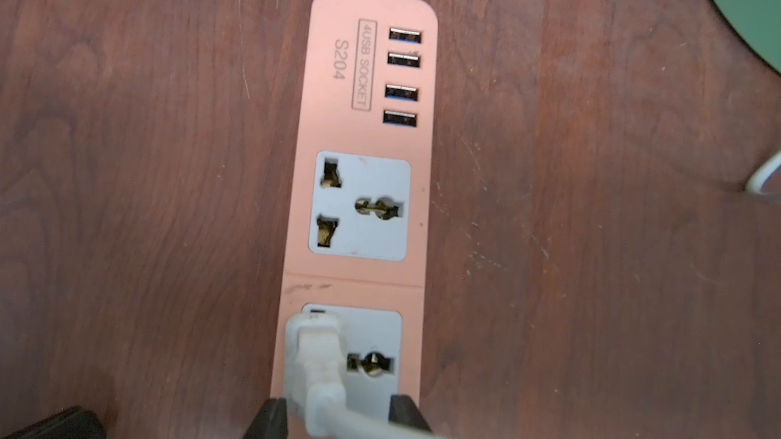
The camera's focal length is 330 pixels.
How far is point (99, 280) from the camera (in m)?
0.14
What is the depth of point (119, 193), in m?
0.14
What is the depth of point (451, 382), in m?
0.14
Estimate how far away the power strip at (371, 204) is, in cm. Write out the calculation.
True size ~ 5.8 cm
Endpoints: (291, 196), (428, 210)
Size in pixels = sqrt((428 - 291)**2 + (210 - 196)**2) = 138 px
Depth = focal length * true size / size in pixels = 330 * 5.8 / 138 = 13.9 cm
